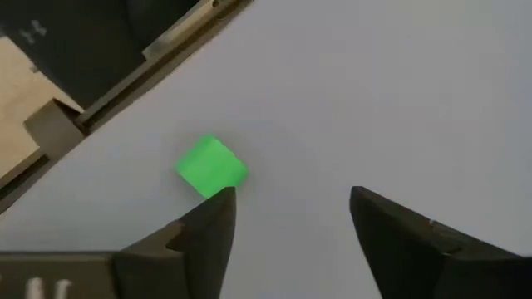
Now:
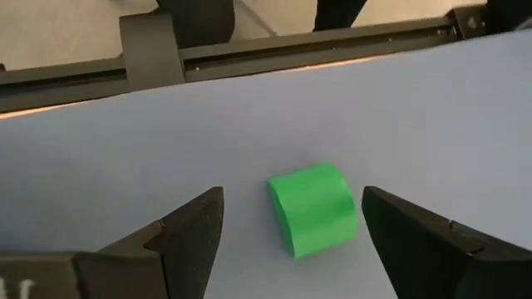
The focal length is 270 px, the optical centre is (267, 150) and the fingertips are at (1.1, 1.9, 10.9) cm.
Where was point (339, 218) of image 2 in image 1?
[224, 167]
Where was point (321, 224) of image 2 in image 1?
[216, 176]
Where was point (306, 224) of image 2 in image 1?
[206, 181]
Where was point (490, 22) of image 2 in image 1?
out of view
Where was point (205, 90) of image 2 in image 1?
[102, 135]
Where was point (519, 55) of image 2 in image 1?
out of view
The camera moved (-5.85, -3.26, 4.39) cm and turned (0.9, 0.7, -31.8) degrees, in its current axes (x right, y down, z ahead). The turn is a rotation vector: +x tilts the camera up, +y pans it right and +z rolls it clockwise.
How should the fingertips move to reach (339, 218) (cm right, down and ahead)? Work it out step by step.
Same point in image 1: (224, 167)
Lens distortion: small
Corrected for the turn = (224, 167) rotated by (-0.9, -0.7, 31.8) degrees = (217, 145)
Shift in x = 217 - 339 = -122 px
Pixels from centre = 217 - 267 = -50 px
Depth = (focal length · move right - pixels from centre · move ahead) / shift = (270 · (-5.85) - (-50) · 4.39) / (-122) = (-1579.5 - (-219.5)) / (-122) = -1360 / (-122) = 11.1 cm
Right of the camera = (x - centre x) · depth / focal length = (339 - 267) · 11.1 / 270 = 3.0 cm
Down from the camera = (y - centre y) · depth / focal length = (218 - 150) · 11.1 / 270 = 2.8 cm
Offset = (right, down, depth) - fingertips = (3.0, 2.8, 11.1) - (1.1, 1.9, 10.9) = (1.9, 0.9, 0.2) cm
Between the fingers? yes
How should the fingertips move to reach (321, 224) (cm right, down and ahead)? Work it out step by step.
Same point in image 1: (216, 176)
Lens distortion: small
Corrected for the turn = (216, 176) rotated by (-0.9, -0.7, 31.8) degrees = (205, 148)
Shift in x = 205 - 321 = -116 px
Pixels from centre = 205 - 267 = -62 px
Depth = (focal length · move right - pixels from centre · move ahead) / shift = (270 · (-5.85) - (-62) · 4.39) / (-116) = (-1579.5 - (-272.18)) / (-116) = -1307.32 / (-116) = 11.3 cm
Right of the camera = (x - centre x) · depth / focal length = (321 - 267) · 11.3 / 270 = 2.3 cm
Down from the camera = (y - centre y) · depth / focal length = (224 - 150) · 11.3 / 270 = 3.1 cm
Offset = (right, down, depth) - fingertips = (2.3, 3.1, 11.3) - (1.1, 1.9, 10.9) = (1.2, 1.2, 0.4) cm
Between the fingers? maybe
